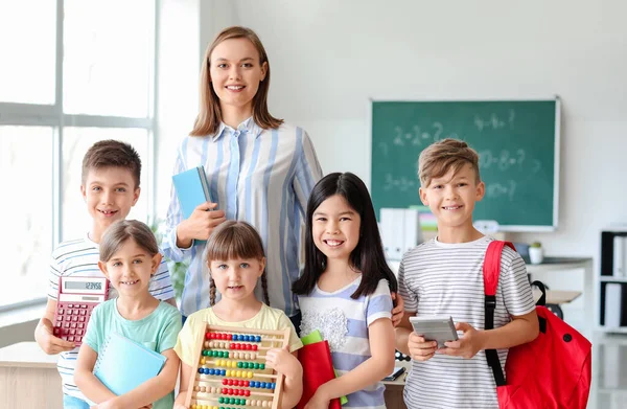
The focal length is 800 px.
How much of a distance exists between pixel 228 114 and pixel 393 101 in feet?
17.3

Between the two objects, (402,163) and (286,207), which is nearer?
(286,207)

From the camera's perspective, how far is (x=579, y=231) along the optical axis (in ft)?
24.2

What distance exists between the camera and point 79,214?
5.32 meters

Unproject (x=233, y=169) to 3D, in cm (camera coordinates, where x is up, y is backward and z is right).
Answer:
(10, -221, -22)

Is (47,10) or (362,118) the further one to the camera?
(362,118)

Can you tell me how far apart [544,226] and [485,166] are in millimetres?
761

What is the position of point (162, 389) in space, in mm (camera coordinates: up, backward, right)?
(-468, -2025, -382)

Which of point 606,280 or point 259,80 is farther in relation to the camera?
point 606,280

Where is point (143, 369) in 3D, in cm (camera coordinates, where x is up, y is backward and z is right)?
(-42, -203, -43)

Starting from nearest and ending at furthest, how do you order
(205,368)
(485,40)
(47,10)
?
(205,368)
(47,10)
(485,40)

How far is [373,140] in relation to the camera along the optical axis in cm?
754

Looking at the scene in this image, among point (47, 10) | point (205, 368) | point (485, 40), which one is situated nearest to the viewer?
point (205, 368)

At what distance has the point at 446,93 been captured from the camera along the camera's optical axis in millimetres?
7293

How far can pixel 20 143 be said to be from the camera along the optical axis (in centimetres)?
469

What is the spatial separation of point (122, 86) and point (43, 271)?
1.70 metres

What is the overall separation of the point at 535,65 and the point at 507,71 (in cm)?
24

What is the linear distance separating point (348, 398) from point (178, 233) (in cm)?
63

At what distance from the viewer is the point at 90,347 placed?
6.96 ft

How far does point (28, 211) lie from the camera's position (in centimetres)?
484

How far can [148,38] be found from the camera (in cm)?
633

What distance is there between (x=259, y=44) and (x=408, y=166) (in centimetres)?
531

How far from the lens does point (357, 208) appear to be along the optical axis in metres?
2.15
